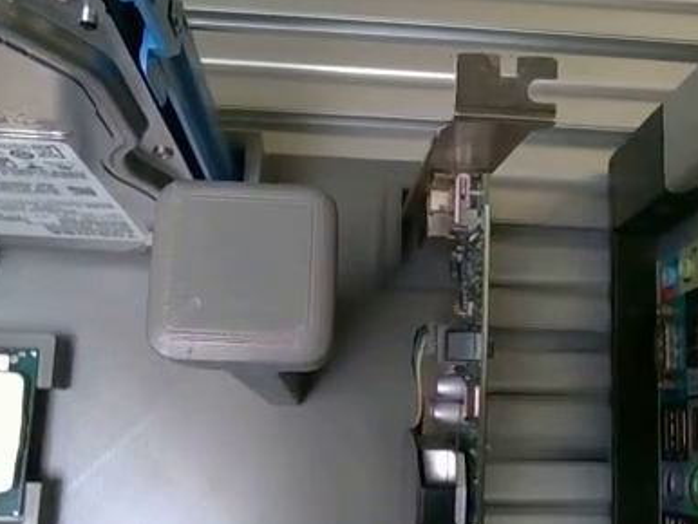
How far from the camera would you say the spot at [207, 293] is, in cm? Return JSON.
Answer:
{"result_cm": 11.0}
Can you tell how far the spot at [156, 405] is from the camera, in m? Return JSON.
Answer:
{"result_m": 0.243}
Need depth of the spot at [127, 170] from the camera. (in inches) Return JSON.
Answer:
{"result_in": 6.9}
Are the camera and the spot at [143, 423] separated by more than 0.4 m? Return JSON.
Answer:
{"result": false}
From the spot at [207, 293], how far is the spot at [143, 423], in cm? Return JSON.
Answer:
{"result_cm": 14.9}
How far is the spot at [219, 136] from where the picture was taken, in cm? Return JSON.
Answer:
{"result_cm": 20.0}
